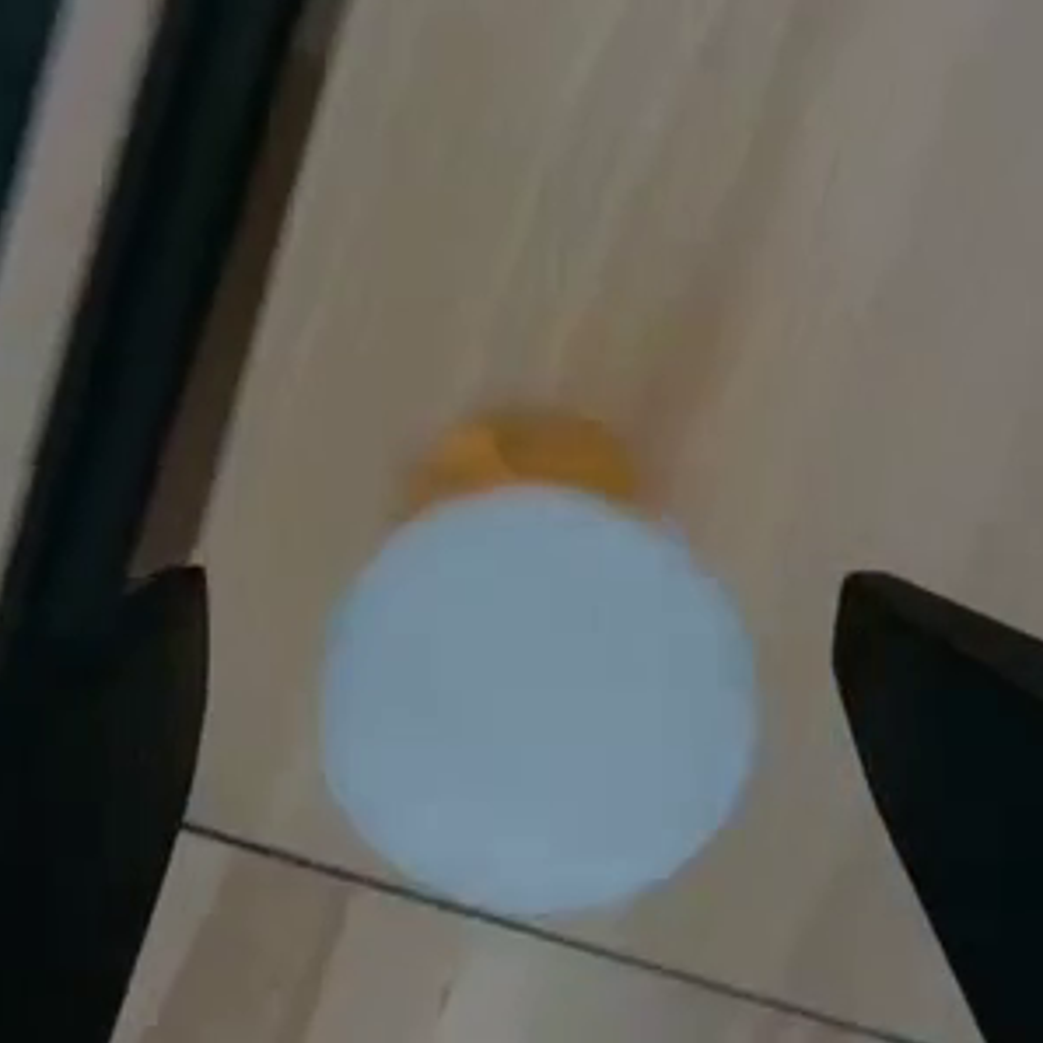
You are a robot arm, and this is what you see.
The white cap at (x=537, y=698) is how far from the camera?
11.6 centimetres

Exceeds 9 centimetres in width: the white cap at (x=537, y=698)?
no

